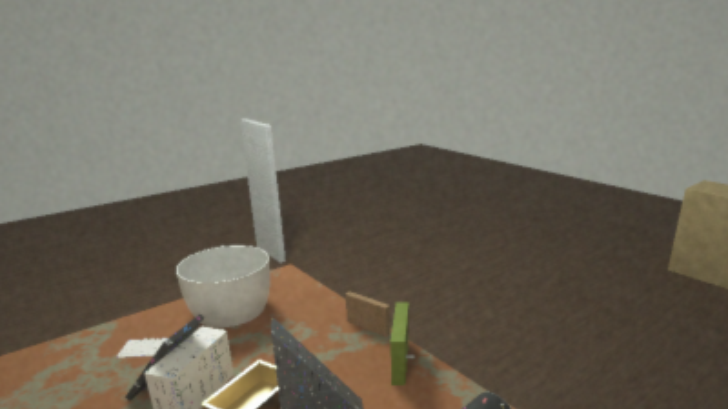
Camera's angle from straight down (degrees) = 72
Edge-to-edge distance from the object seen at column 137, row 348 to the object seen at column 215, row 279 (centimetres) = 6
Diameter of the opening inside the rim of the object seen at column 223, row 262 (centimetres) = 17
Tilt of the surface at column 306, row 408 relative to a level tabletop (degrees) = 90
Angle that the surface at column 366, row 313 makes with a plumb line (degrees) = 1
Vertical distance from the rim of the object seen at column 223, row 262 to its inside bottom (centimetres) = 10
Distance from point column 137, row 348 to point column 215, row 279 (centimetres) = 22
